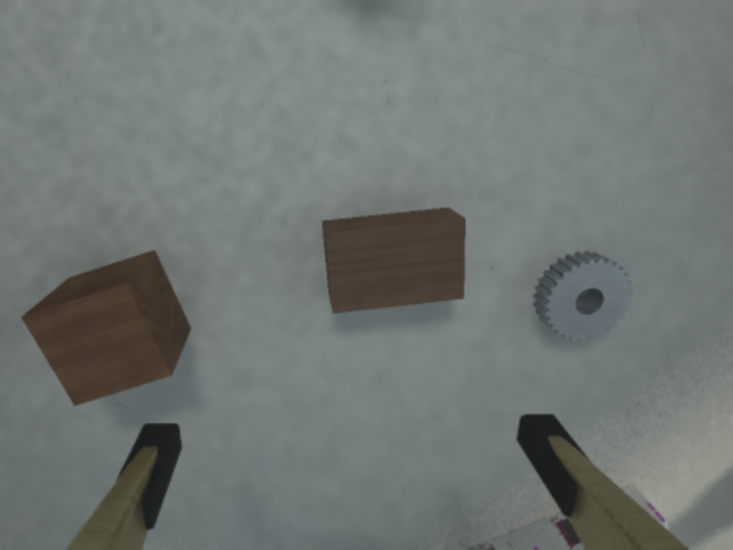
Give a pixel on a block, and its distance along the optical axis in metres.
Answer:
(394,258), 0.197 metres

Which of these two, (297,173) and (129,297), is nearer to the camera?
(129,297)

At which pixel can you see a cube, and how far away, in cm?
(110, 329), 16.8 cm

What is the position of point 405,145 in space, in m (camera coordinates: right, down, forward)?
(0.016, -0.054, 0.203)

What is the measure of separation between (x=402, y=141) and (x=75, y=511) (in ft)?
0.826

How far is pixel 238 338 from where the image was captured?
0.221m

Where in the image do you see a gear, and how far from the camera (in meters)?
[593, 304], 0.236 meters

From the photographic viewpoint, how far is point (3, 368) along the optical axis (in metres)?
0.208

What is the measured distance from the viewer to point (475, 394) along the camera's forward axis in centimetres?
25.3

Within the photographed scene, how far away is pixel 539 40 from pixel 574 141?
0.045 m

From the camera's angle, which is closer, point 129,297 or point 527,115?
point 129,297

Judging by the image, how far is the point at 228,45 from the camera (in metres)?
0.178

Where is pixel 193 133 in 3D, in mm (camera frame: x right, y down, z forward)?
(-70, -57, 187)

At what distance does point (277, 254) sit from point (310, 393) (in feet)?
0.246

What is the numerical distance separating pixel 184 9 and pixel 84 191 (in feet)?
0.269

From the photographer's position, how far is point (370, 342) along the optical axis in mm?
233

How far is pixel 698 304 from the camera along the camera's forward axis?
254 mm

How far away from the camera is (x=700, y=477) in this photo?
0.977ft

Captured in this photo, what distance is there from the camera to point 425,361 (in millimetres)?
241
